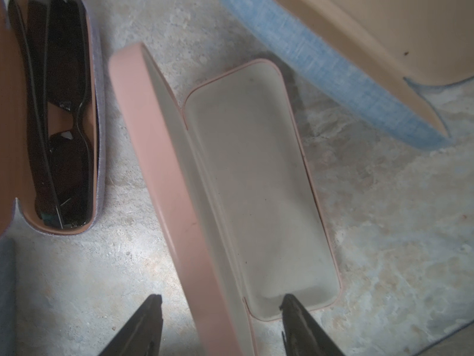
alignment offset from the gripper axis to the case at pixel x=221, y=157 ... Left 0.1 cm and up 3.5 cm
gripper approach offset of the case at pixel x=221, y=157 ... 8.9 cm
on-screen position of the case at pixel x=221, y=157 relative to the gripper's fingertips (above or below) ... Above
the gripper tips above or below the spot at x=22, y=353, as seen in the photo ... Above
